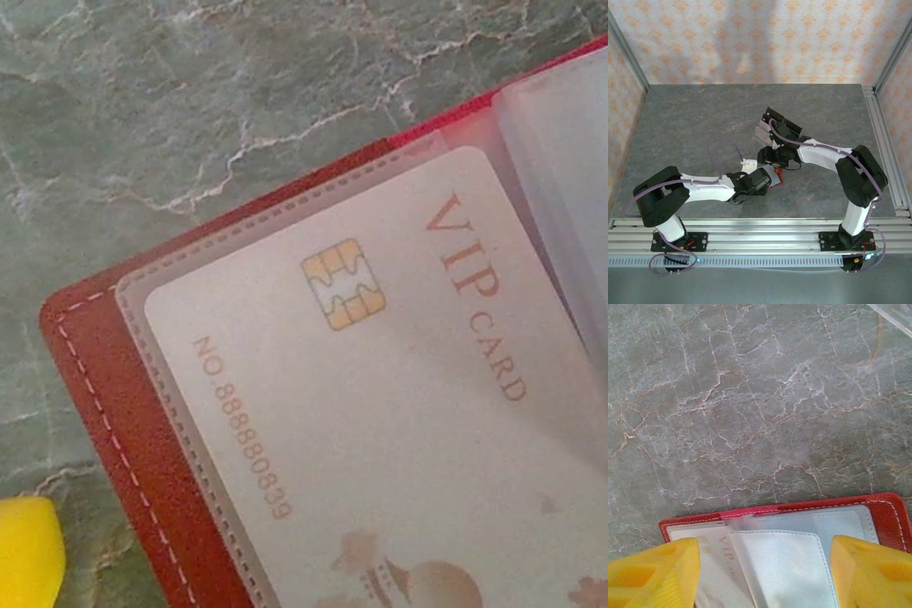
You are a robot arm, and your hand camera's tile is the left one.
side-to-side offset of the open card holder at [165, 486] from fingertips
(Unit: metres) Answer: left 0.033 meters
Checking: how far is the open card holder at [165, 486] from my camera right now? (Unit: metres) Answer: 0.099 meters
